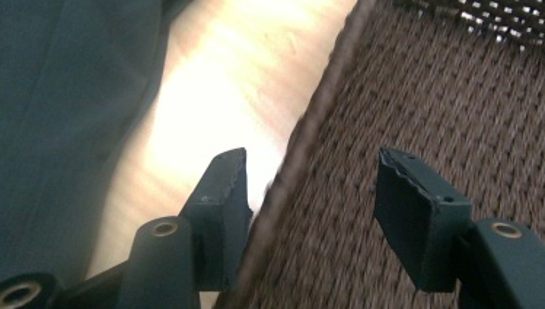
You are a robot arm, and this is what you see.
1. Checking: how far is the spot at [67, 263] from my camera right now in mm? Number only.
190
2. How far is it from the spot at [401, 216] over to the spot at [25, 242] in mm? Number only.
205
3. Which of the spot at [277, 56] and the spot at [25, 242] is at the greater distance from the camera?
spot at [277, 56]
